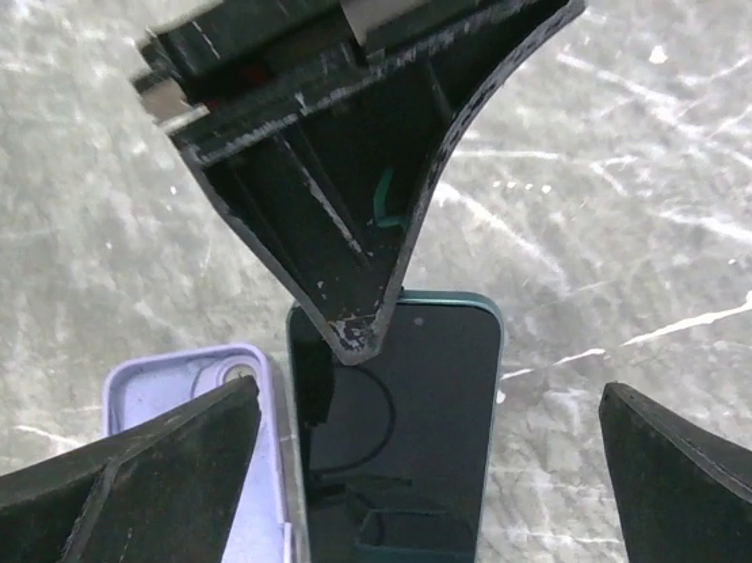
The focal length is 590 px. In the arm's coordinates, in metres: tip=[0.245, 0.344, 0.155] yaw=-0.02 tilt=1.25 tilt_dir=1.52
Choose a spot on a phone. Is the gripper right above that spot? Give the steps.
Phone: pixel (397, 412)
Where the gripper would land: (416, 445)
Offset right in the image ≈ -0.007 m
Offset up in the image ≈ 0.010 m
Image right, in the arm's axes = (cos(yaw), sin(yaw)) = (cos(-0.02), sin(-0.02)) = (1.000, -0.020)
Image up, in the arm's axes = (-sin(yaw), cos(yaw)) = (0.020, 1.000)
Move = offset right · image right + offset up · image up = -0.007 · (1.000, -0.020) + 0.010 · (0.020, 1.000) = (-0.007, 0.010) m
Target = tip + move = (0.245, 0.344) + (-0.007, 0.010) = (0.238, 0.354) m
Distance to move = √((-0.007)² + 0.010²) = 0.012 m
Lined up (within 0.02 m)? 0.012 < 0.02, so yes
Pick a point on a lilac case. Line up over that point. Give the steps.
Lilac case: pixel (153, 385)
Where the gripper would land: (416, 445)
Offset right in the image ≈ -0.125 m
Offset up in the image ≈ 0.039 m
Image right, in the arm's axes = (cos(yaw), sin(yaw)) = (cos(-0.02), sin(-0.02)) = (1.000, -0.020)
Image up, in the arm's axes = (-sin(yaw), cos(yaw)) = (0.020, 1.000)
Move = offset right · image right + offset up · image up = -0.125 · (1.000, -0.020) + 0.039 · (0.020, 1.000) = (-0.124, 0.042) m
Target = tip + move = (0.245, 0.344) + (-0.124, 0.042) = (0.121, 0.386) m
Distance to move = √((-0.124)² + 0.042²) = 0.131 m
Already lined up (within 0.02 m)? 0.131 ≥ 0.02, so no
